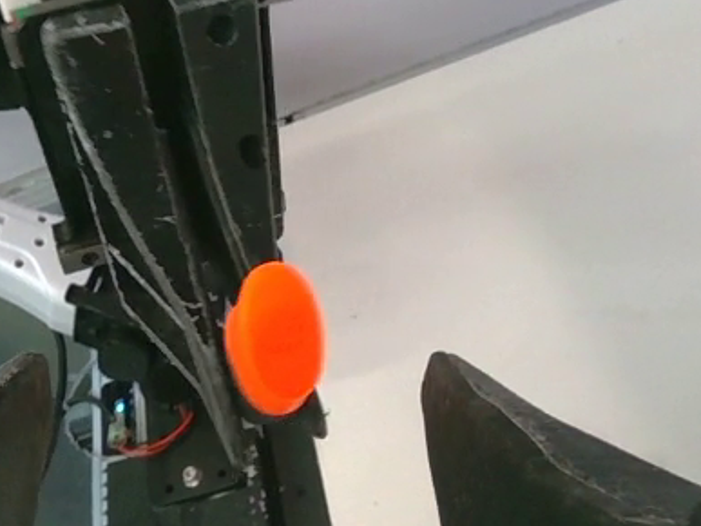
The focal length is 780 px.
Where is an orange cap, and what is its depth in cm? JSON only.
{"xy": [276, 325], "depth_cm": 15.0}
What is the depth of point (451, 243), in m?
0.587
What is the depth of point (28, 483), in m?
0.131
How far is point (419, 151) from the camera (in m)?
0.652
